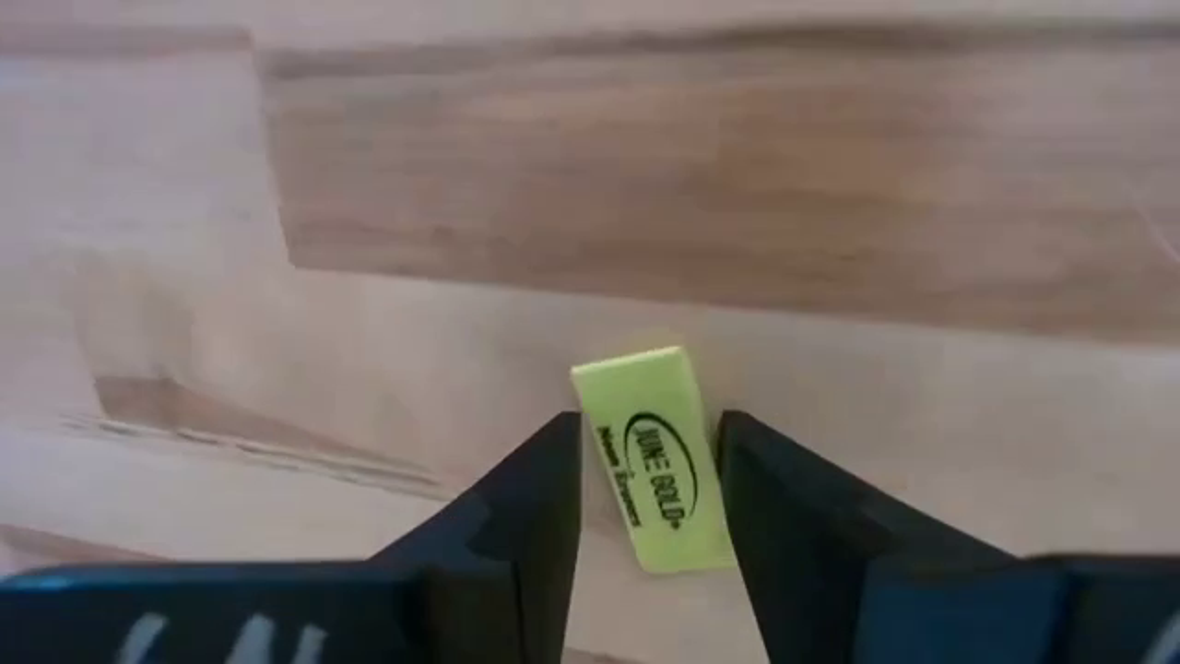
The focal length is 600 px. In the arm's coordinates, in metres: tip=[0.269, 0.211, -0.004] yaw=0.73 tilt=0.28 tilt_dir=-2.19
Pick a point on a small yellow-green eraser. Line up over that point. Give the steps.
Small yellow-green eraser: at (644, 452)
Spot straight below the gripper: (660, 434)
Error right in the picture ≈ -0.003 m
Error up in the picture ≈ -0.004 m
Picture right, in the arm's axes = (cos(yaw), sin(yaw)) = (cos(0.73), sin(0.73)) = (0.745, 0.667)
Picture up, in the arm's axes = (-sin(yaw), cos(yaw)) = (-0.667, 0.745)
Move = error right × picture right + error up × picture up = -0.003 × (0.745, 0.667) + (-0.004) × (-0.667, 0.745) = (0.000, -0.005) m
Goal = tip + move = (0.269, 0.211) + (0.000, -0.005) = (0.269, 0.206) m
Length of the move = √(0.000² + (-0.005)²) = 0.005 m
Lined up before the move (within 0.02 m)? 0.005 < 0.02, so yes
